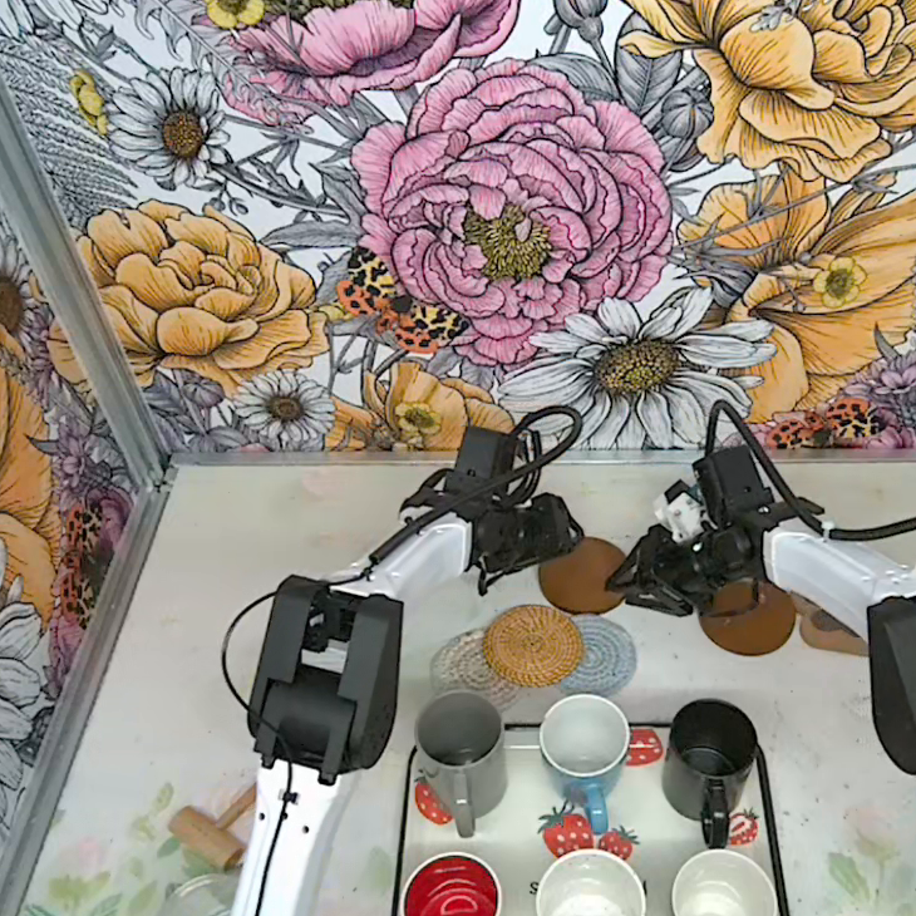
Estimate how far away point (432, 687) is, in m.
1.02
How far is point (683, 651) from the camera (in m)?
1.06
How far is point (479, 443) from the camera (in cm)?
94.2
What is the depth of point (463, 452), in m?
0.94
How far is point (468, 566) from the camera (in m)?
0.88
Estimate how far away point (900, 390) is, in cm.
122.2
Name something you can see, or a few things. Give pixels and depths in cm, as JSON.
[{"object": "white woven round coaster", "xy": [457, 665], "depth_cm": 103.2}, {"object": "red mug", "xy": [451, 902], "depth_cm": 84.5}, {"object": "black mug", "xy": [710, 752], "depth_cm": 95.0}, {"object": "purple white mug", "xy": [724, 902], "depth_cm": 86.2}, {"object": "strawberry print serving tray", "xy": [540, 818], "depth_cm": 92.3}, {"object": "blue white mug", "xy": [584, 738], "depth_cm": 91.3}]
